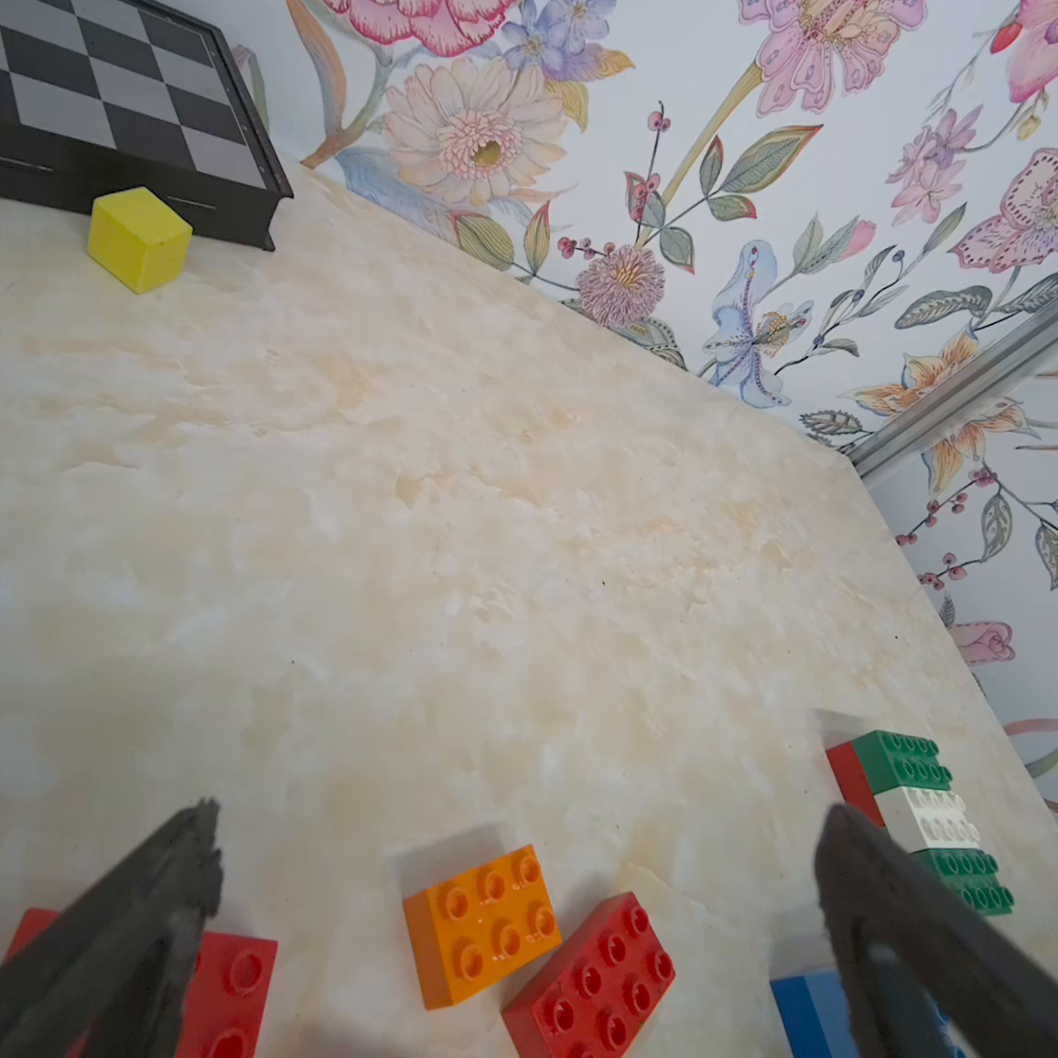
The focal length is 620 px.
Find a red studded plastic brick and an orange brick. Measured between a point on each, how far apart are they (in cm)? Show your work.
Red studded plastic brick: pixel (579, 1014), depth ≈ 21.1 cm
Orange brick: pixel (482, 923), depth ≈ 21.0 cm
Gap in the image plane ≈ 4.5 cm
Depth gap = 21.1 - 21.0 = 0.1 cm
Straight-line distance = sqrt(gap in the image plane^2 + depth gap^2) = sqrt(4.5^2 + 0.1^2) = 4.5 cm
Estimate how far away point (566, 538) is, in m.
0.38
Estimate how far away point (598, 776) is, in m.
0.30
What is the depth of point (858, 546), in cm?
64.8
